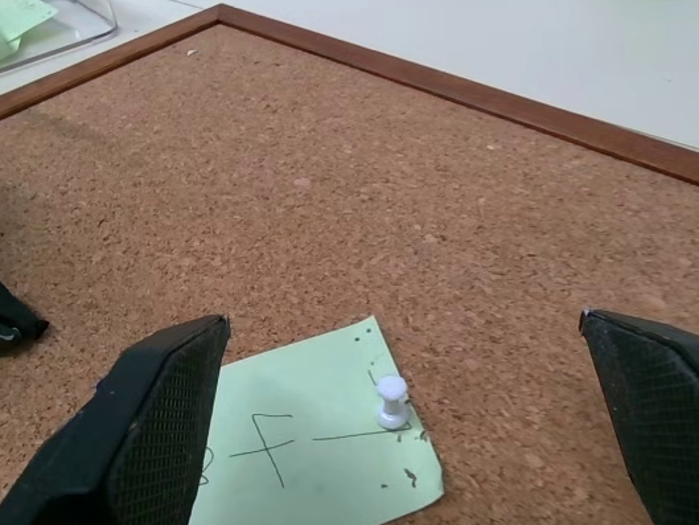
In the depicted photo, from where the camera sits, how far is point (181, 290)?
0.515 ft

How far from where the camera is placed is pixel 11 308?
142 millimetres

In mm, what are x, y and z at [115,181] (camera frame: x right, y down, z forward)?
(-89, -31, 198)

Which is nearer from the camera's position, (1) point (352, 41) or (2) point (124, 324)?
(2) point (124, 324)

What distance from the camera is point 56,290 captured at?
159 millimetres

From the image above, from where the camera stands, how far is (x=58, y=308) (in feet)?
0.506

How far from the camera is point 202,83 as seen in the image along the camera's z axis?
25.1cm

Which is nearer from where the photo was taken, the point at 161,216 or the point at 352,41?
the point at 161,216

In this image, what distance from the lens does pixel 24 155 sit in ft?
0.703

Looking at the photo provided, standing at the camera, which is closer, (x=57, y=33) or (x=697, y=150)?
(x=697, y=150)

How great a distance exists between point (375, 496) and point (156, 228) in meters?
0.116

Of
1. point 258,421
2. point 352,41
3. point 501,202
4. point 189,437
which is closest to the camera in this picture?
point 189,437

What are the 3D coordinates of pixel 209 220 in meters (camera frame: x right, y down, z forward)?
(-0.048, -0.014, 0.179)

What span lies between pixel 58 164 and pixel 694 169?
0.241 metres

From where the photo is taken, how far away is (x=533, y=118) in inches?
8.40

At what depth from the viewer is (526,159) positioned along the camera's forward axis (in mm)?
196

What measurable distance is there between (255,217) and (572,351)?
4.26 inches

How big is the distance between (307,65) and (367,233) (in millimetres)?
127

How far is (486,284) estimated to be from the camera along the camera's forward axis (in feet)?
0.500

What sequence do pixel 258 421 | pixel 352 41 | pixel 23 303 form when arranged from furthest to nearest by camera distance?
pixel 352 41 > pixel 23 303 > pixel 258 421

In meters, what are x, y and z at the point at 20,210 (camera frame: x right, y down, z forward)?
(-0.119, -0.019, 0.189)

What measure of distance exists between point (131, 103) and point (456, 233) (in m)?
0.165

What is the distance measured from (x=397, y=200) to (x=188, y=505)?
0.127 metres
